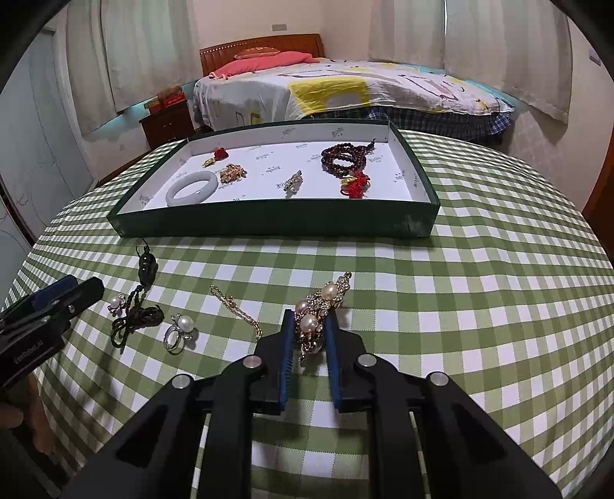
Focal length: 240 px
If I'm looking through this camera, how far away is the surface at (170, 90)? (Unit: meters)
1.427 meters
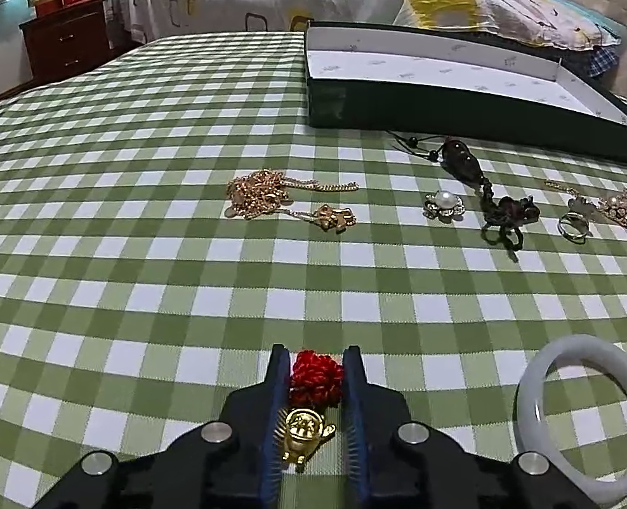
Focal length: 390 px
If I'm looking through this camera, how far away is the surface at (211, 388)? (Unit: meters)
0.124 meters
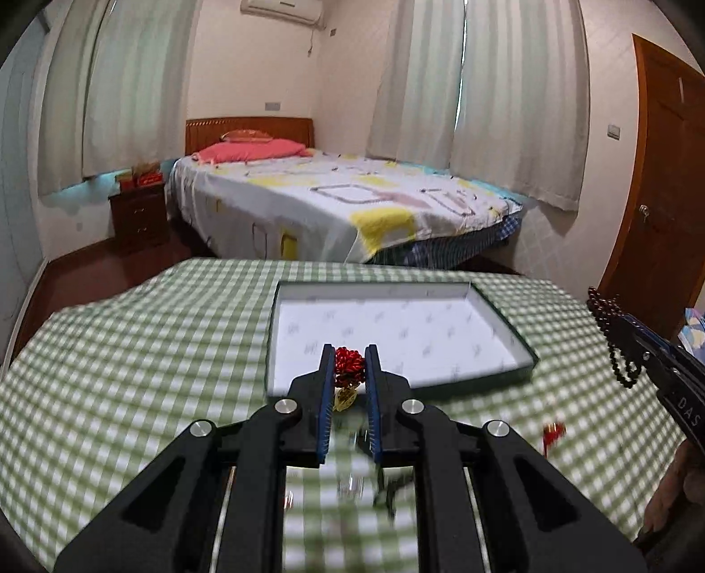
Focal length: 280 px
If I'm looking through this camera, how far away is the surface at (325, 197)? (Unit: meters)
0.745 meters
